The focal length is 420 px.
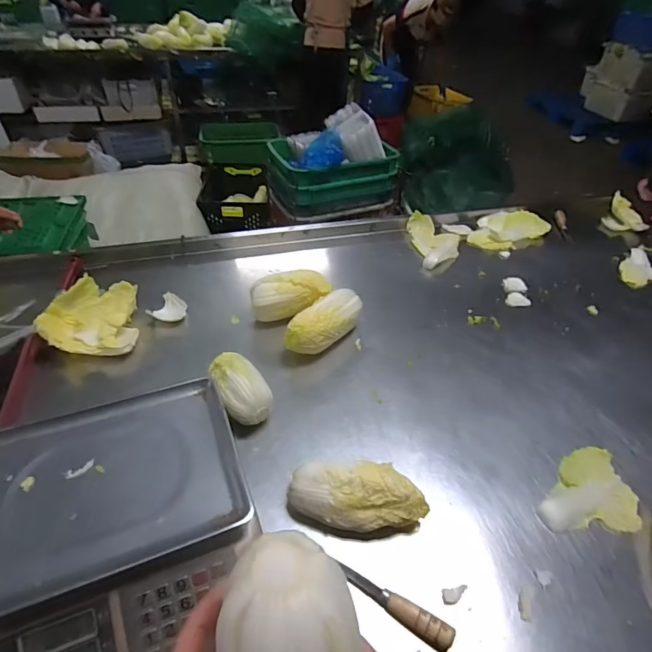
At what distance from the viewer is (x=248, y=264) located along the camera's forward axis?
3.465 feet

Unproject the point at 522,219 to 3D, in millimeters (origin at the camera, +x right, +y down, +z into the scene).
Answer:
(573, -310, 1222)

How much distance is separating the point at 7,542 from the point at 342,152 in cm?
172.2

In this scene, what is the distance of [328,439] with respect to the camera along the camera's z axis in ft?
2.331

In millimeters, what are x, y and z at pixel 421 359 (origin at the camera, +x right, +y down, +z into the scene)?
(193, 68, 847)

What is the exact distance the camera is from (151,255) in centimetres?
103.3

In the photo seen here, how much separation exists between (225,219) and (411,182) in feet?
3.467

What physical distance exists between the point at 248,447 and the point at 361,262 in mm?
599

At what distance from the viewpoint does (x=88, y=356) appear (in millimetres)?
831

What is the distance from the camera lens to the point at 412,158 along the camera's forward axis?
7.853ft

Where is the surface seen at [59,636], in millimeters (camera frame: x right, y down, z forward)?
(-284, 331, 447)

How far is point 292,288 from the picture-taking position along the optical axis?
0.861 meters

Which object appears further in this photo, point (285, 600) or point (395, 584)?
point (395, 584)

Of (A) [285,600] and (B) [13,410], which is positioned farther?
(B) [13,410]

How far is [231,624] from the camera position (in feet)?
0.778

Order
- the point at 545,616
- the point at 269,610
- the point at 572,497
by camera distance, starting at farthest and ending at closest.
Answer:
1. the point at 572,497
2. the point at 545,616
3. the point at 269,610

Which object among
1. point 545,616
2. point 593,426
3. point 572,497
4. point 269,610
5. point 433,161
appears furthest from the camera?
point 433,161

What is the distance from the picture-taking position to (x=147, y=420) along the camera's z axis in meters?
0.603

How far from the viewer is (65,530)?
489 mm

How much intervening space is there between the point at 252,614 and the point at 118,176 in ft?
7.993

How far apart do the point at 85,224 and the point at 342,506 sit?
145.8 cm

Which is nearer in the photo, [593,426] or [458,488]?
[458,488]

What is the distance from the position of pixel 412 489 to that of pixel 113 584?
0.379 meters
